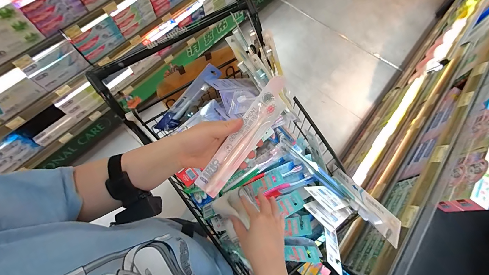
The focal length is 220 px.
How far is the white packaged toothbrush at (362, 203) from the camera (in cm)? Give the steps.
Edge pixels: (332, 174), (399, 236)
Actual size across the view: about 22.2 cm
Apparent size = sqrt((399 - 332)^2 + (236 - 174)^2) = 91 px
Distance = focal length * actual size / apparent size = 220 * 22.2 / 91 = 53.7 cm
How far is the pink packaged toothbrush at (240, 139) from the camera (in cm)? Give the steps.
Edge pixels: (284, 80), (202, 190)
Actual size across the view: about 22.4 cm
Apparent size = sqrt((284 - 202)^2 + (190 - 80)^2) = 137 px
Distance = focal length * actual size / apparent size = 220 * 22.4 / 137 = 36.0 cm
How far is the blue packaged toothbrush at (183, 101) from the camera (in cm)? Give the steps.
Edge pixels: (216, 67), (162, 130)
Actual size across the view: about 23.4 cm
Apparent size = sqrt((216 - 162)^2 + (130 - 67)^2) = 83 px
Distance = focal length * actual size / apparent size = 220 * 23.4 / 83 = 62.0 cm
